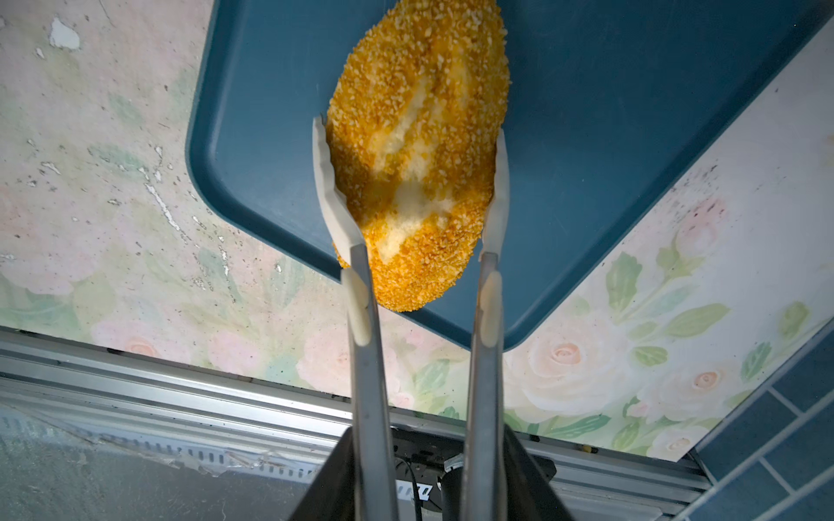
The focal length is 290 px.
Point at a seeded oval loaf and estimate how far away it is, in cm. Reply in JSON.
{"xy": [419, 149], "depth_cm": 12.2}
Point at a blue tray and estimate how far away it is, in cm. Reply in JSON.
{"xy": [632, 135], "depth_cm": 18.3}
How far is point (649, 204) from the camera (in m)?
0.195
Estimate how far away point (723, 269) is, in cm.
23.2
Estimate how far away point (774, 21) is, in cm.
15.8
